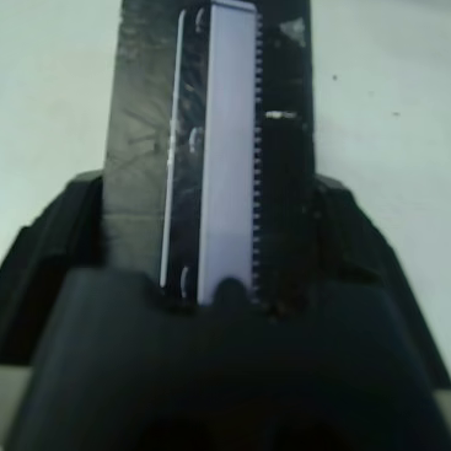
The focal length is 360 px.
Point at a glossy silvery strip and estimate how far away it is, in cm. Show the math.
Position in the image: (230, 146)
Edges: (204, 149), (253, 151)
Span in the image = √((253 − 204)² + (151 − 149)²) = 49 px
True span ≈ 1.3 cm
Depth = focal length × true span ÷ span in the image = 360 × 1.3 ÷ 49 = 9.6 cm
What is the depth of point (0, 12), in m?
0.137
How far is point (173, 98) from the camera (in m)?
0.100
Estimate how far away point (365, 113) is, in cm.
15.7
